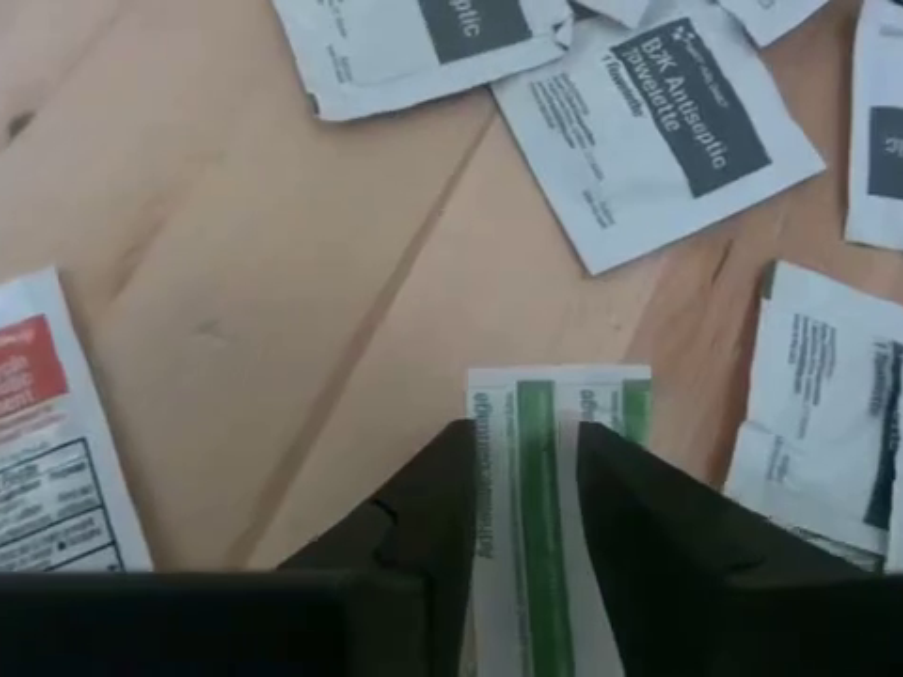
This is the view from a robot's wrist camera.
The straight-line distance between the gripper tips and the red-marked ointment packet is 8.9 cm.
